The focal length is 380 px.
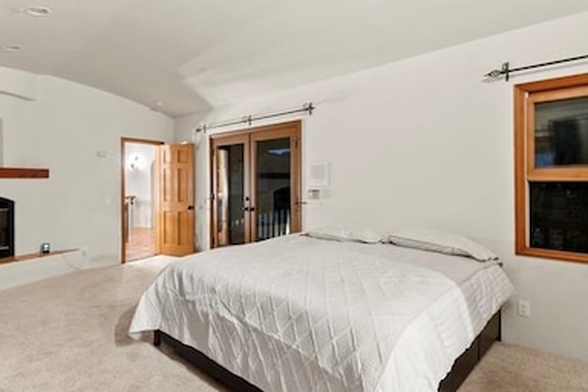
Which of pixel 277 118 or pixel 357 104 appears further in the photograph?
pixel 277 118

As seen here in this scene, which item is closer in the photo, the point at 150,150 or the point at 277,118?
the point at 277,118

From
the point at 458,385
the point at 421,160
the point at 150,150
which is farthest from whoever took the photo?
the point at 150,150

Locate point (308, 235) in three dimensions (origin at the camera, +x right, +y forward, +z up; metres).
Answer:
(0.13, 3.96, -0.40)

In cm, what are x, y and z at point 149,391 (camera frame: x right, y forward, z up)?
(-89, 228, -119)

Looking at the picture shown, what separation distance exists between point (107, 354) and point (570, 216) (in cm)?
361

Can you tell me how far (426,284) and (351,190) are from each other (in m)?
2.02

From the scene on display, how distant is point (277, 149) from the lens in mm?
4971

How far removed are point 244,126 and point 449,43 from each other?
2848 millimetres

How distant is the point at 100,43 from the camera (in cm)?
352

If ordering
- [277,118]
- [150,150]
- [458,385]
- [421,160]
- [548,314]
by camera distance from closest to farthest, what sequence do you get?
[458,385] → [548,314] → [421,160] → [277,118] → [150,150]

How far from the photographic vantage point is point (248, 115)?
5.22 meters

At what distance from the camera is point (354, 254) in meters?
2.98

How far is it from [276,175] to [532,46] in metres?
3.01

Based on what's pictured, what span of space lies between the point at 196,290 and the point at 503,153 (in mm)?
2640

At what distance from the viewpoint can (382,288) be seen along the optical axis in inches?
83.7

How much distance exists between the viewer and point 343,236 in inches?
144

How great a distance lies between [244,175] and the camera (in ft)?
17.8

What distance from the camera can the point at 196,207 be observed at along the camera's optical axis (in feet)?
20.1

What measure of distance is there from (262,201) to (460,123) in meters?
2.75

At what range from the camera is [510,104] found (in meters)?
3.16

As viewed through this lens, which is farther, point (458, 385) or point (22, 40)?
point (22, 40)

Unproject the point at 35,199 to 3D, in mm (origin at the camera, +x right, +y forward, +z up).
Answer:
(-3443, 4727, -46)
